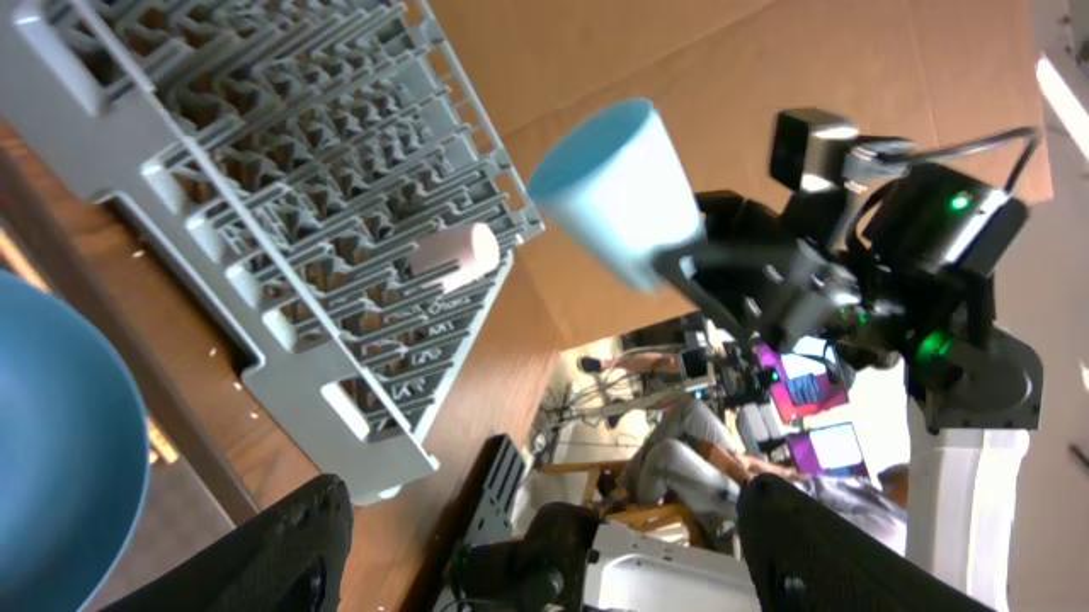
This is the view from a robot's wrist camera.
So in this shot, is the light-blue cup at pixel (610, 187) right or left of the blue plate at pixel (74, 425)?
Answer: Right.
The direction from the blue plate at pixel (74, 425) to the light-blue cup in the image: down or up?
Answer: Up.
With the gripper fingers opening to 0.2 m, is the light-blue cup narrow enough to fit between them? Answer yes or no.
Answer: Yes.
